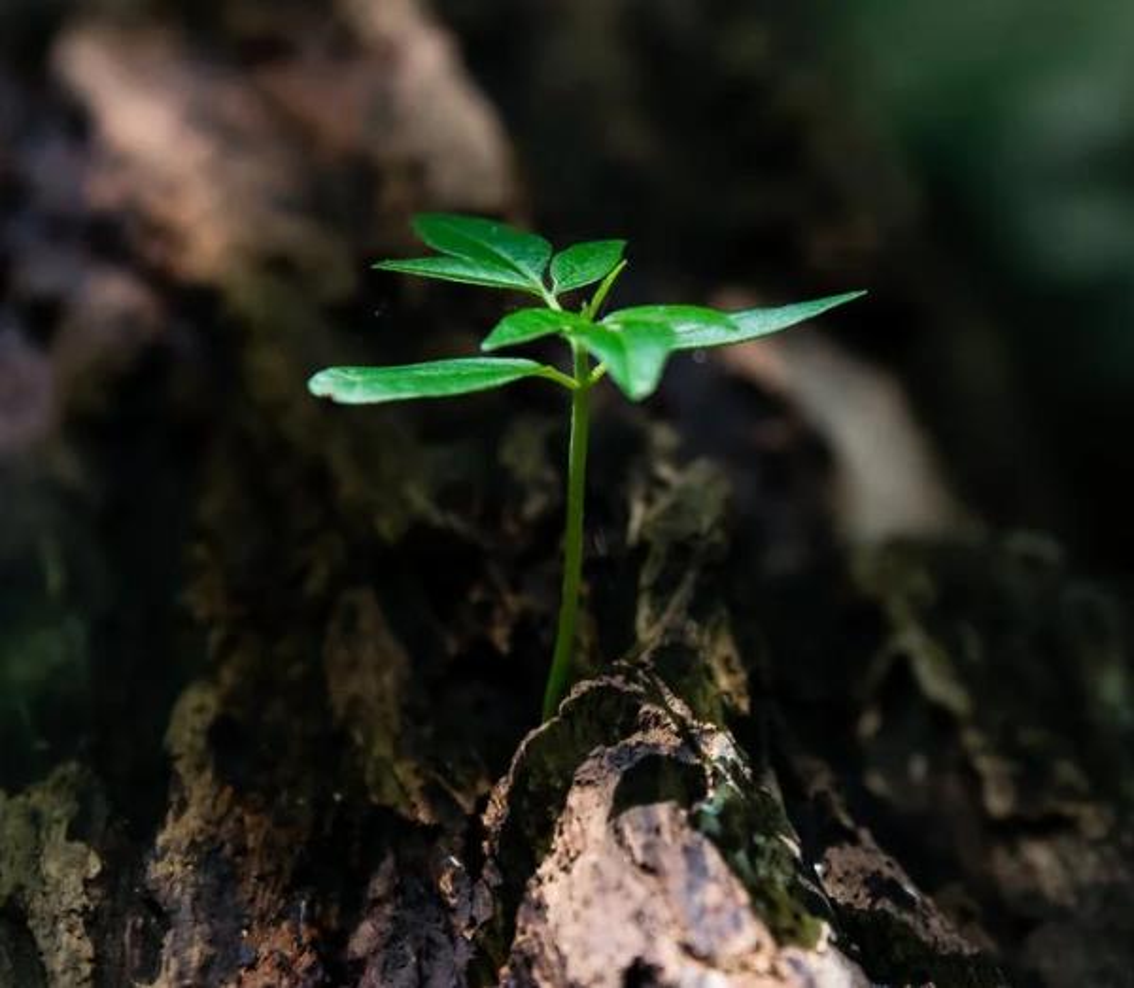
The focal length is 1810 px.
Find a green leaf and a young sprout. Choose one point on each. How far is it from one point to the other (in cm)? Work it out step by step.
Green leaf: at (420, 380), depth ≈ 19.8 cm
Young sprout: at (584, 339), depth ≈ 19.0 cm
Gap across the image ≈ 1.8 cm
Depth gap = 19.8 - 19.0 = 0.8 cm
Total distance = sqrt(gap across the image^2 + depth gap^2) = sqrt(1.8^2 + 0.8^2) = 2.0 cm
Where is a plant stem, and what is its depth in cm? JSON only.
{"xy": [573, 535], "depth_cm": 21.9}
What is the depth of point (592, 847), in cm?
20.2
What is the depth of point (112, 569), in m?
0.29
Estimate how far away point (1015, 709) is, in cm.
28.1
